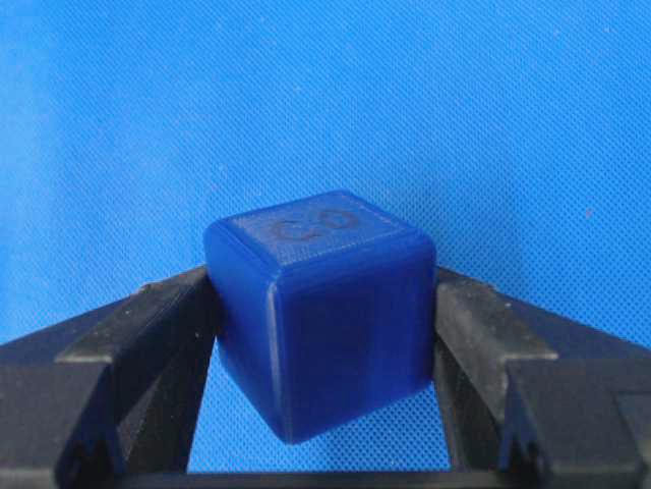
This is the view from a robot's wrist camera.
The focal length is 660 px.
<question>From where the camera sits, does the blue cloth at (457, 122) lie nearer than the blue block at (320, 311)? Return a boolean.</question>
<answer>False</answer>
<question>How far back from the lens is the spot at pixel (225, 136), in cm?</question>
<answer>The camera is 20.7 centimeters from the spot at pixel (225, 136).</answer>
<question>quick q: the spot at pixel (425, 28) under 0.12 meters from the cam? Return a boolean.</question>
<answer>False</answer>
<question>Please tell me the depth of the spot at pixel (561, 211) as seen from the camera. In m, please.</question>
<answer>I'd estimate 0.187 meters.</answer>
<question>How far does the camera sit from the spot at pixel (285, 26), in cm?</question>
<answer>Its depth is about 21.2 centimeters.</answer>
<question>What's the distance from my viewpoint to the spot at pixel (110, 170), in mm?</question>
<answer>211 millimeters.</answer>
